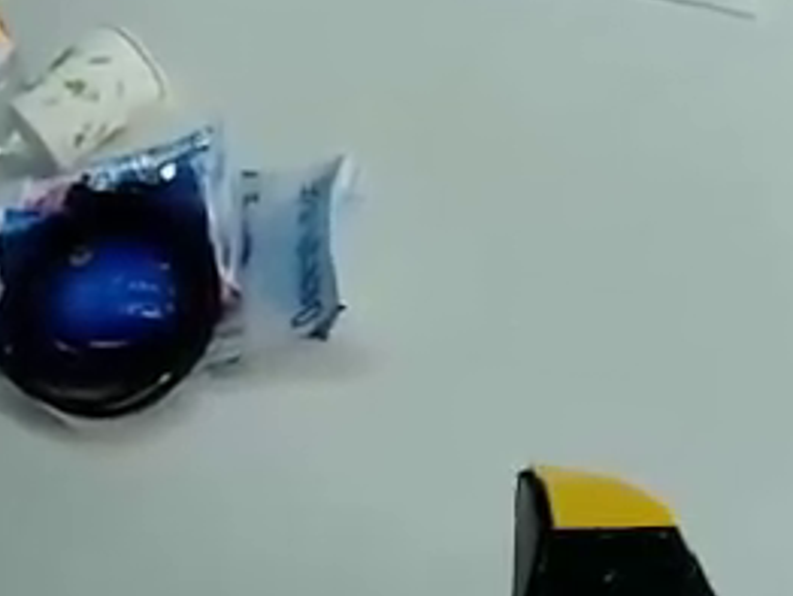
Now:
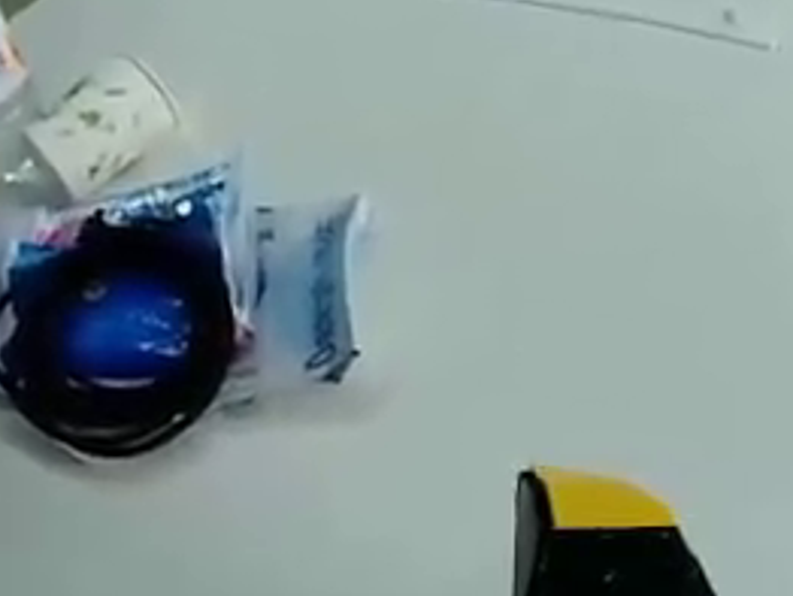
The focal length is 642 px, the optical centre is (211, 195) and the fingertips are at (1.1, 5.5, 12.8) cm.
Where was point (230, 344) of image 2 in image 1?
[216, 305]
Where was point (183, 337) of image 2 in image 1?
[168, 299]
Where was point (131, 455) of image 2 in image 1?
[118, 416]
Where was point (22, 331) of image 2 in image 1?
[9, 296]
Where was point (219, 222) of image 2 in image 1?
[204, 184]
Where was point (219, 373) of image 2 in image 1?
[205, 334]
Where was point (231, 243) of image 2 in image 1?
[216, 205]
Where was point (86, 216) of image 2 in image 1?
[71, 182]
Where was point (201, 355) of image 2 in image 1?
[187, 316]
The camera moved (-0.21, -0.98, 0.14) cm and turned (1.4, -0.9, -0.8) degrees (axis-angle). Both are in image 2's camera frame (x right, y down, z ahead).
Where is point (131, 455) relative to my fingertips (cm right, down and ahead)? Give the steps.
Match in image 1: (118, 416)
Lens distortion: too large to triangulate
Depth ≈ 24.0 cm
Right of the camera ≈ -3.2 cm
Down from the camera ≈ 10.4 cm
From the fingertips = (right, down, depth) − fingertips = (-3.2, 10.4, 24.0) − (1.1, 5.5, 12.8) = (-4.3, 4.9, 11.2) cm
If I closed now, would that point be between the fingertips? no
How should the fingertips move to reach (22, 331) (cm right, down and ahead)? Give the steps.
Match in image 1: (9, 296)
Lens distortion: small
Without the rotation = (9, 296) rotated by (-1.4, 0.9, 0.8) degrees = (18, 309)
Disparity in y = 309 − 331 = -22 px
Pixels from centre = 309 − 195 = 114 px
Depth = (focal length × move down − pixels from centre × move ahead) ÷ disparity = (642 × (-0.98) − 114 × 0.14) ÷ (-22) = (-629.16 − 15.96) ÷ (-22) = -645.12 ÷ (-22) = 29.3 cm
Right of the camera ≈ -9.0 cm
Down from the camera ≈ 6.5 cm
From the fingertips = (right, down, depth) − fingertips = (-9.0, 6.5, 29.3) − (1.1, 5.5, 12.8) = (-10.1, 1.0, 16.5) cm
If I closed now, would that point be between the fingertips? no
